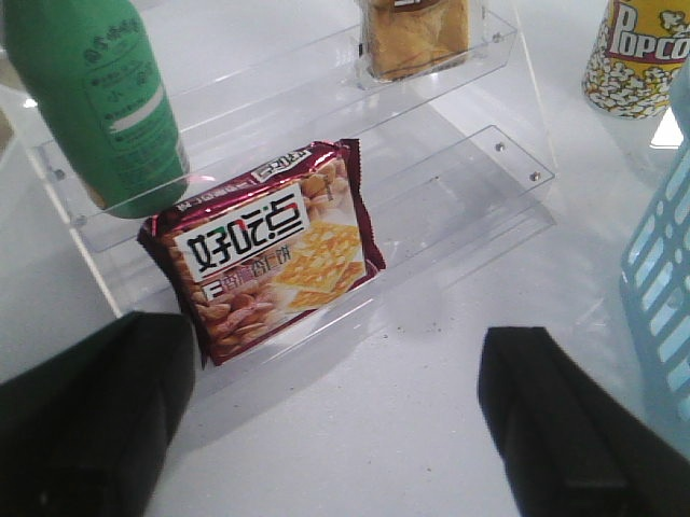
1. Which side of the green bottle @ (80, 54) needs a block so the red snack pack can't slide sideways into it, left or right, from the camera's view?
Right
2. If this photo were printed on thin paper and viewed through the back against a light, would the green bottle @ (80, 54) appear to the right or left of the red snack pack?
Right
